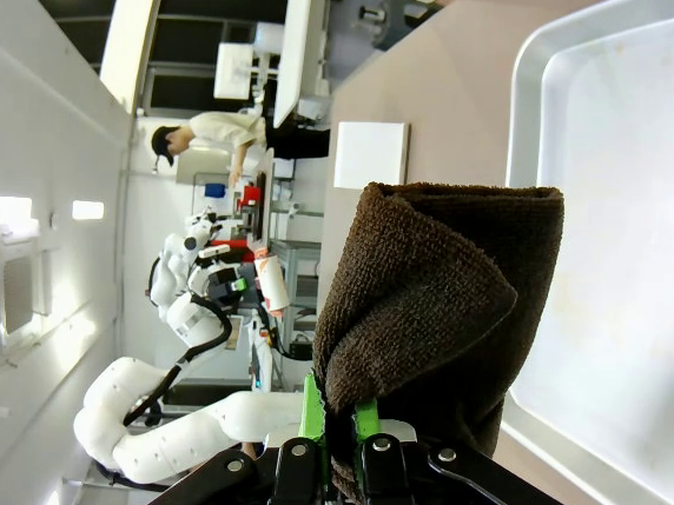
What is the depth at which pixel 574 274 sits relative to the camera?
0.314 meters

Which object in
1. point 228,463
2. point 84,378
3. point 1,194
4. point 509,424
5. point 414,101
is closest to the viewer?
point 228,463

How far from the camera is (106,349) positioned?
4.361 metres

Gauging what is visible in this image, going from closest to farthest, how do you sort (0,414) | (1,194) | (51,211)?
(0,414) < (1,194) < (51,211)

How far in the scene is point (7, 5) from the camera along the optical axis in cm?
171.7

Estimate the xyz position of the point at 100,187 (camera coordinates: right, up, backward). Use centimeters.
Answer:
(-254.5, 72.5, -414.5)

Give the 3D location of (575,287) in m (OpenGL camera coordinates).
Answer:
(0.194, -0.027, -0.312)

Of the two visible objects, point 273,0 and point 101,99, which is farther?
point 273,0

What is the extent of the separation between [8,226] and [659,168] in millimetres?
3079

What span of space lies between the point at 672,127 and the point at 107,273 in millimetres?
5132

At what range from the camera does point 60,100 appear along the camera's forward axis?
2885 mm

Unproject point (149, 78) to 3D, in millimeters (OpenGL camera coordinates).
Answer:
(-2469, 2342, -5027)

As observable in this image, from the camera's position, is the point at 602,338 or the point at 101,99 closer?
the point at 602,338

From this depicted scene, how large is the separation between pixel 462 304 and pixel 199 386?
6007 mm

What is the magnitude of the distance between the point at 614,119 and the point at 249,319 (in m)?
3.019

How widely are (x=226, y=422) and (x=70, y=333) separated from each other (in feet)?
10.838

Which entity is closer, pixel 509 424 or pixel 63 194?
pixel 509 424

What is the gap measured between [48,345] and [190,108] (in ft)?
11.896

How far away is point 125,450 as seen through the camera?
79.8cm

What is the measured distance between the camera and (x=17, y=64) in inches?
80.46

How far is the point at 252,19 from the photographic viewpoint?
5.191 metres

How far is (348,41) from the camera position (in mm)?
3420

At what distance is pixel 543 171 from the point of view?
1.168ft
